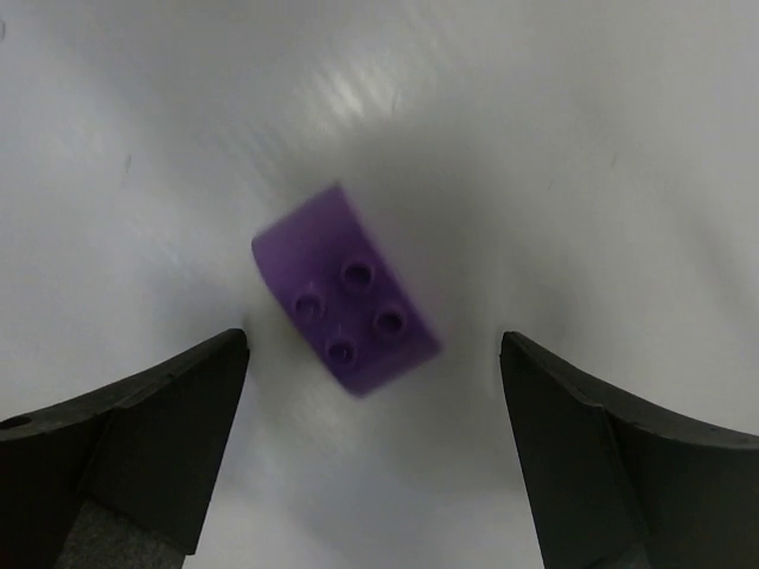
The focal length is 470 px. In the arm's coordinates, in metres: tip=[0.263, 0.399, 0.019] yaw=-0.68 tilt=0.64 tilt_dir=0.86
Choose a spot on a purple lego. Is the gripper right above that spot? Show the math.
Purple lego: pixel (345, 302)
Spot straight below the gripper: (371, 340)
Error right in the image ≈ -0.007 m
Error up in the image ≈ 0.017 m
Image right, in the arm's axes = (cos(yaw), sin(yaw)) = (cos(-0.68), sin(-0.68)) = (0.778, -0.629)
Image up, in the arm's axes = (-sin(yaw), cos(yaw)) = (0.629, 0.778)
Move = error right × image right + error up × image up = -0.007 × (0.778, -0.629) + 0.017 × (0.629, 0.778) = (0.005, 0.018) m
Goal = tip + move = (0.263, 0.399) + (0.005, 0.018) = (0.268, 0.417) m
Distance to move = √(0.005² + 0.018²) = 0.019 m
Lined up (within 0.02 m)? 0.019 < 0.02, so yes
